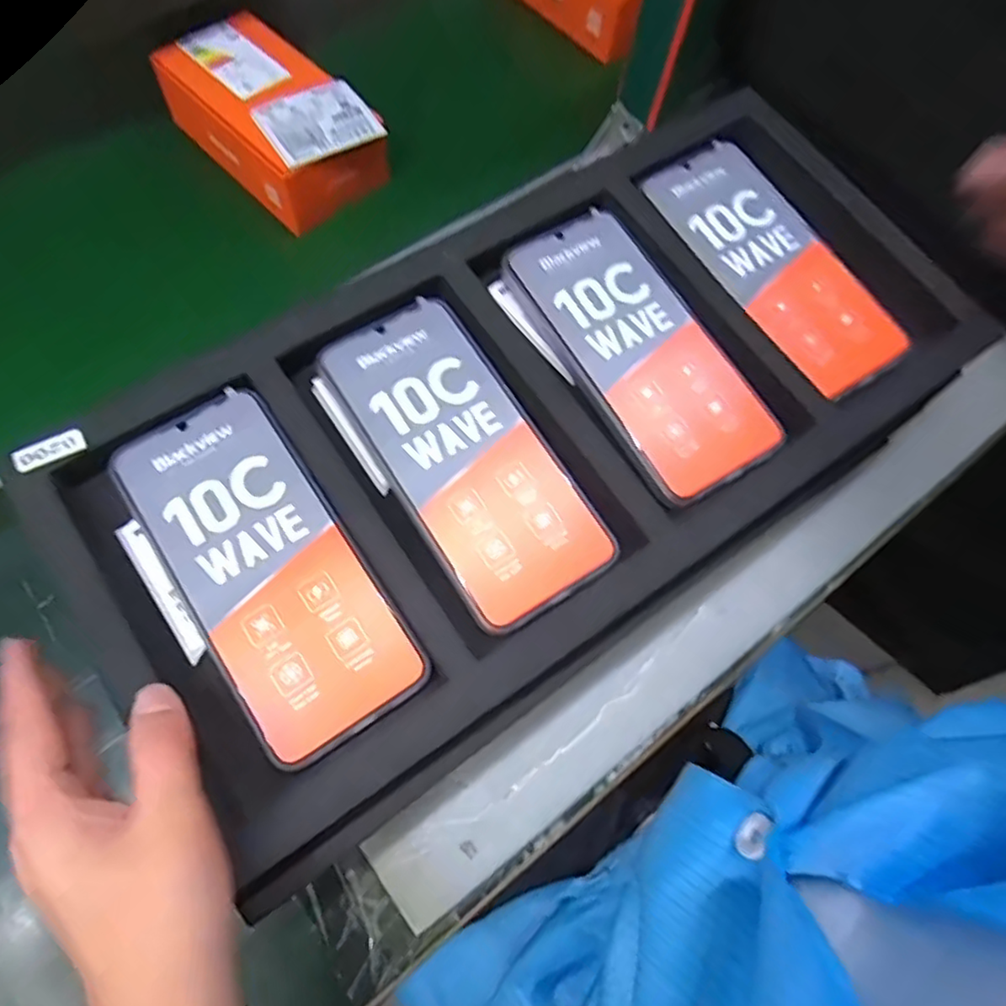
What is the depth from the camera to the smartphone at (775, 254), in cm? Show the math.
Edges: (679, 159), (874, 375)
Physical size across the view ≈ 17.4 cm
Size in the image = sqrt((874 - 679)^2 + (375 - 159)^2) = 291 px
Focal length ≈ 620 px
Depth = focal length * physical size / size in the image = 620 * 17.4 / 291 = 37.1 cm
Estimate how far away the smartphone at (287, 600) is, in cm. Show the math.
Edges: (175, 420), (360, 728)
Physical size across the view ≈ 16.8 cm
Size in the image = sqrt((360 - 175)^2 + (728 - 420)^2) = 359 px
Depth = focal length * physical size / size in the image = 620 * 16.8 / 359 = 29.0 cm
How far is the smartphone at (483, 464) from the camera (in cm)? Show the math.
Edges: (365, 326), (561, 600)
Physical size across the view ≈ 17.0 cm
Size in the image = sqrt((561 - 365)^2 + (600 - 326)^2) = 337 px
Depth = focal length * physical size / size in the image = 620 * 17.0 / 337 = 31.3 cm
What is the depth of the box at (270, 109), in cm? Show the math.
Edges: (187, 34), (363, 197)
Physical size across the view ≈ 20.5 cm
Size in the image = sqrt((363 - 187)^2 + (197 - 34)^2) = 240 px
Depth = focal length * physical size / size in the image = 620 * 20.5 / 240 = 53.0 cm
